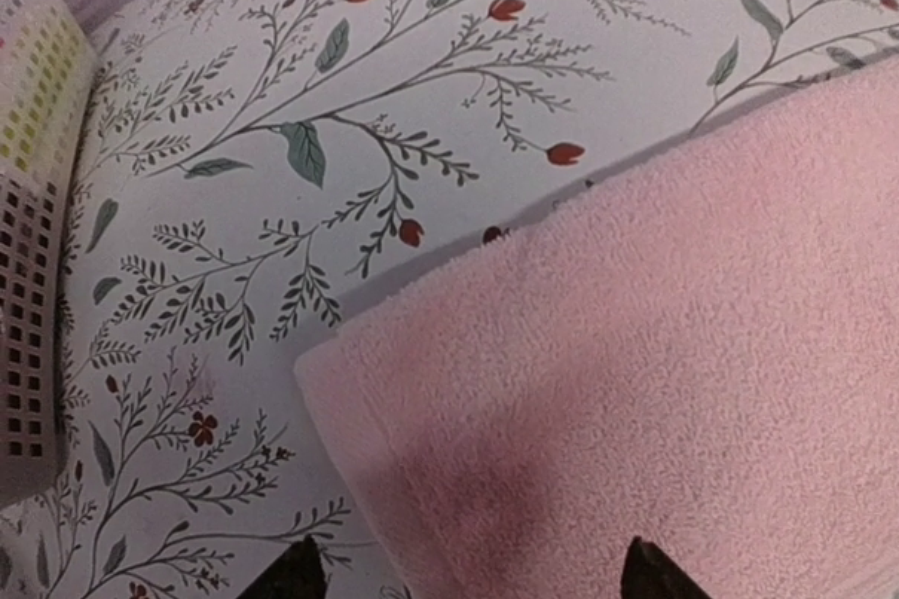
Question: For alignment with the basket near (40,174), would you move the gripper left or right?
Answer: That's left.

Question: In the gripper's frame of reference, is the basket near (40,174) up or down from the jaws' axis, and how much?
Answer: It's 7.0 centimetres up in the gripper's frame.

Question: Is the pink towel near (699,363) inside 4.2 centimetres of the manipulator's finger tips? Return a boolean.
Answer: false

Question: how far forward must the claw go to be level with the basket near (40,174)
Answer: Estimated 14.1 centimetres.

